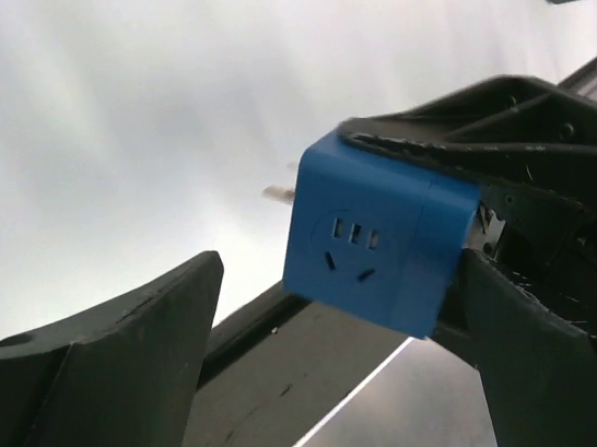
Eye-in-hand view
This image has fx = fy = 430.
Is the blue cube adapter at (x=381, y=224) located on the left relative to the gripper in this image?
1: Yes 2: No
2
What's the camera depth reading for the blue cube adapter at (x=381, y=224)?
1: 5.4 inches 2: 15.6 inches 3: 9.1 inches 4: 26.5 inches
1
